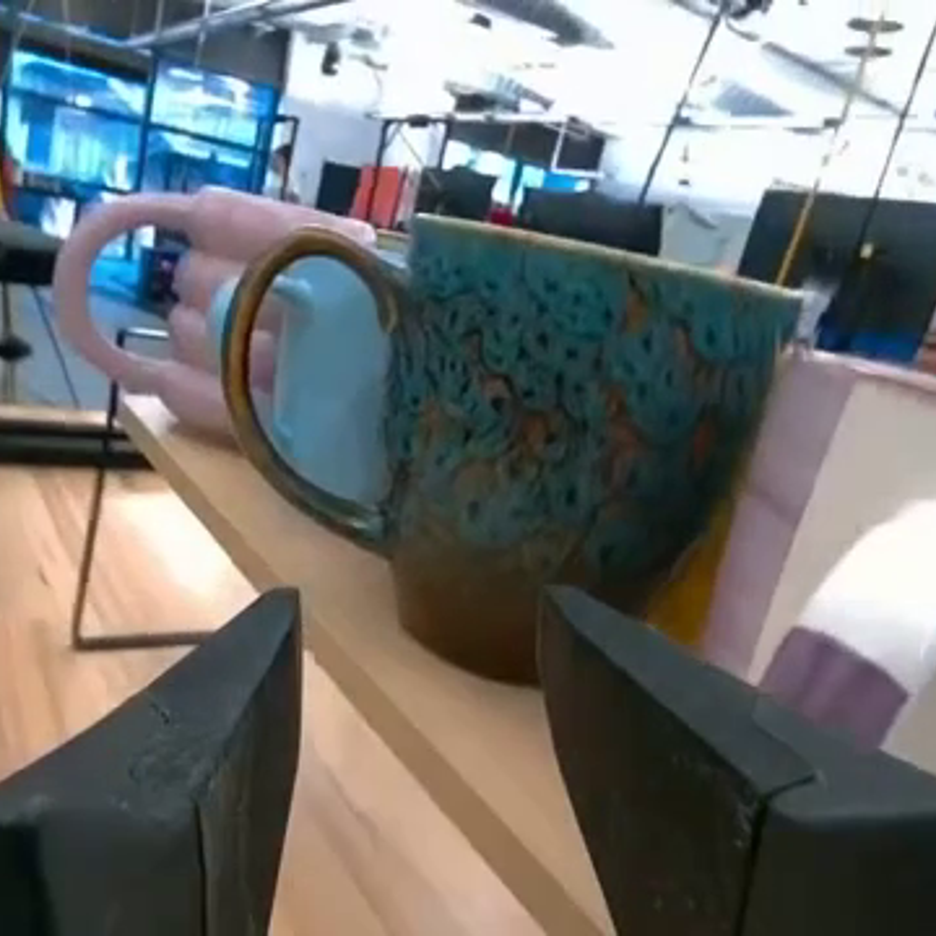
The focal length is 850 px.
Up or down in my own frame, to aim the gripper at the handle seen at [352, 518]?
Down.

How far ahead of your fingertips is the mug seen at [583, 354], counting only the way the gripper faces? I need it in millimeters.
Approx. 95mm.

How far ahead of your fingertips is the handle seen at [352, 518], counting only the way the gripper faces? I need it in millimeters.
Approx. 127mm.

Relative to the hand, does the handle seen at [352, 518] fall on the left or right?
Left.

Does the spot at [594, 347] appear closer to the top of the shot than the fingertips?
Yes.

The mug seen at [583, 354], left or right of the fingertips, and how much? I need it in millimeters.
Right: 43mm.

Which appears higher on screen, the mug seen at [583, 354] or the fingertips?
The mug seen at [583, 354].

